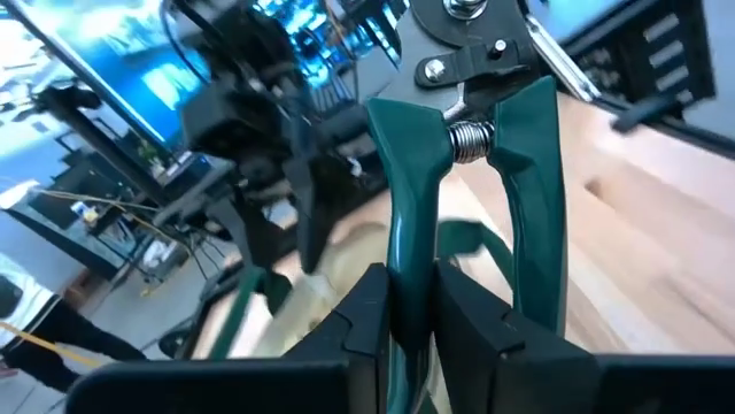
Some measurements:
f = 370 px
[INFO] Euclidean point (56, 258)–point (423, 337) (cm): 642.7
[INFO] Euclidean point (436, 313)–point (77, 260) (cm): 621.1
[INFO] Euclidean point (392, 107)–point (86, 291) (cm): 662.3
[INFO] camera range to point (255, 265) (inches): 10.5
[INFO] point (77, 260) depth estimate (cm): 488.1
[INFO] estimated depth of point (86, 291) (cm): 522.3
